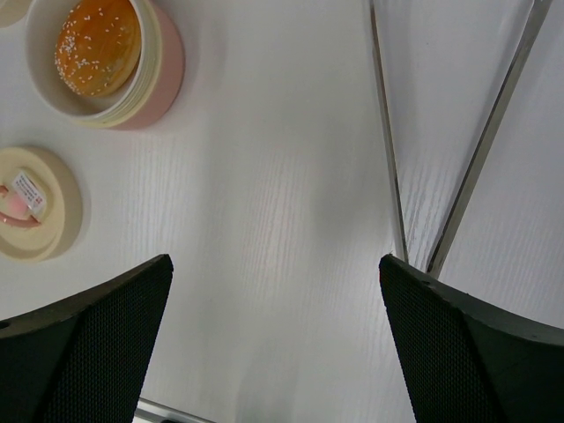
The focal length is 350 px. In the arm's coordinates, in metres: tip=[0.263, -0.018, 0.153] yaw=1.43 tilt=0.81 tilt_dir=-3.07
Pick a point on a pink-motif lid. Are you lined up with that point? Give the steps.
Pink-motif lid: at (35, 203)
Spot straight below the gripper: (312, 224)
Gap right in the picture ≈ -0.264 m
Gap up in the picture ≈ 0.014 m
Picture right, in the arm's axes = (cos(yaw), sin(yaw)) = (cos(1.43), sin(1.43)) = (0.140, 0.990)
Picture up, in the arm's axes = (-sin(yaw), cos(yaw)) = (-0.990, 0.140)
Move = gap right * picture right + gap up * picture up = -0.264 * (0.140, 0.990) + 0.014 * (-0.990, 0.140) = (-0.051, -0.259) m
Goal = tip + move = (0.263, -0.018) + (-0.051, -0.259) = (0.212, -0.277) m
Distance to move = sqrt((-0.051)^2 + (-0.259)^2) = 0.264 m
Lined up (within 0.02 m)? 0.264 >= 0.02, so no
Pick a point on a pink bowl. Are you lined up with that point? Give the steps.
Pink bowl: at (167, 70)
Spot straight below the gripper: (312, 224)
Gap right in the picture ≈ -0.112 m
Gap up in the picture ≈ 0.121 m
Picture right, in the arm's axes = (cos(yaw), sin(yaw)) = (cos(1.43), sin(1.43)) = (0.140, 0.990)
Picture up, in the arm's axes = (-sin(yaw), cos(yaw)) = (-0.990, 0.140)
Move = gap right * picture right + gap up * picture up = -0.112 * (0.140, 0.990) + 0.121 * (-0.990, 0.140) = (-0.135, -0.094) m
Goal = tip + move = (0.263, -0.018) + (-0.135, -0.094) = (0.128, -0.112) m
Distance to move = sqrt((-0.135)^2 + (-0.094)^2) = 0.165 m
Lined up (within 0.02 m)? 0.165 >= 0.02, so no
